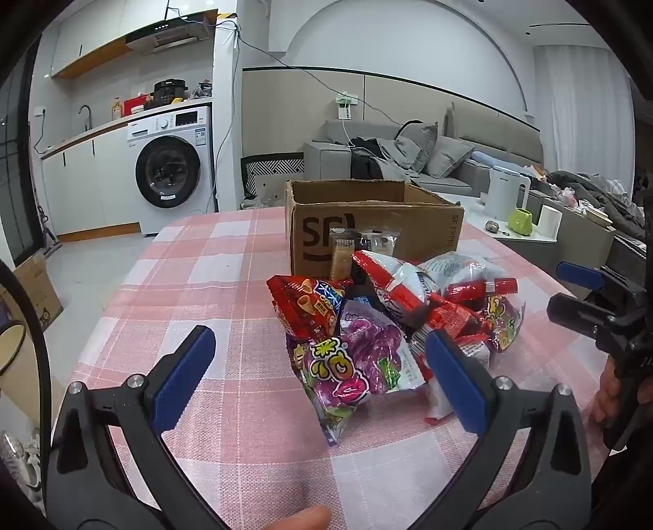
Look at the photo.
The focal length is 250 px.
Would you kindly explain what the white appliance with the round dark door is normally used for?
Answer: It is a washing machine, normally used for washing clothes.
Find the real distance, not the image one, between the open box @ (367,228) and the purple candy bag @ (359,374). Give it in cm. Reply in plain English.
Answer: The distance is about 14.5 centimetres.
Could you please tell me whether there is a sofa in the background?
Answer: Yes, there is a grey sofa in the background.
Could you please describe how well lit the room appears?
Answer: The room appears brightly and fairly evenly lit.
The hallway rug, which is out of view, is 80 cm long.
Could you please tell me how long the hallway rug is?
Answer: 80 cm
I need to know which is nearer the camera, the open box @ (367,228) or the spot at (457,117). Reply in plain English.
Answer: The open box @ (367,228) is in front.
